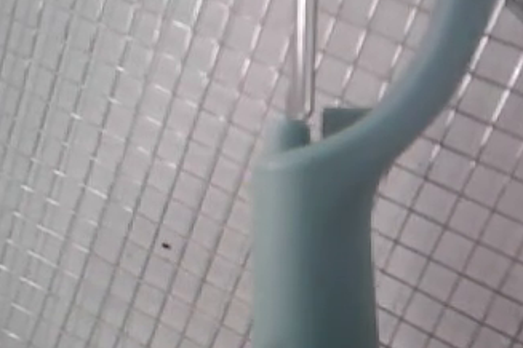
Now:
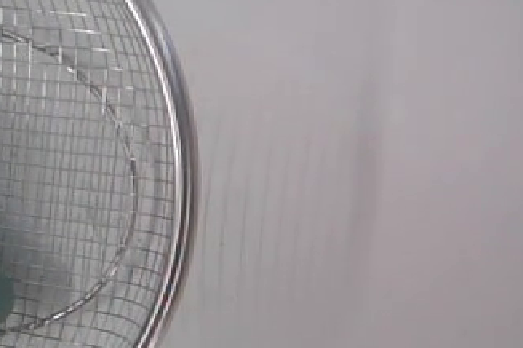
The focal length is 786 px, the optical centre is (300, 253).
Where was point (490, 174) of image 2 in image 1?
out of view
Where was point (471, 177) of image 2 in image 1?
out of view
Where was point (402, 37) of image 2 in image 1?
out of view
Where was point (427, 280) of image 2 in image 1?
out of view
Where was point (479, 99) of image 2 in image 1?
out of view
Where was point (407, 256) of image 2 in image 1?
out of view
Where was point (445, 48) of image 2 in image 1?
out of view
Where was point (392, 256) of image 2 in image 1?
out of view
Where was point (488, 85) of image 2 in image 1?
out of view
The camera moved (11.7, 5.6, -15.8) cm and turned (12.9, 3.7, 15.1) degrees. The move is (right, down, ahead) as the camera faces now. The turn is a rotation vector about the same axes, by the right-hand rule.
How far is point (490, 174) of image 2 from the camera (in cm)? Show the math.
In image 1: out of view, so can't triangulate
Depth by eye: about 25.6 cm
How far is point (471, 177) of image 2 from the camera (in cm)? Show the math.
In image 1: out of view, so can't triangulate
Depth by eye: about 25.8 cm
